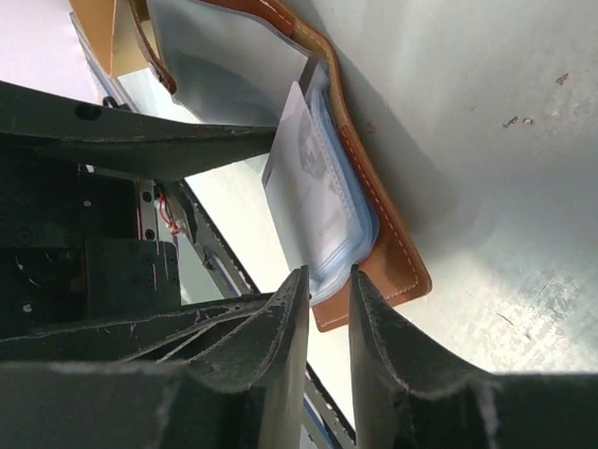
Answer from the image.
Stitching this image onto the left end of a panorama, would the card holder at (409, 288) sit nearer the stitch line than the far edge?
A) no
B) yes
B

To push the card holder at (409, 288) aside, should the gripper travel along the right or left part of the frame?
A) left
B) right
B

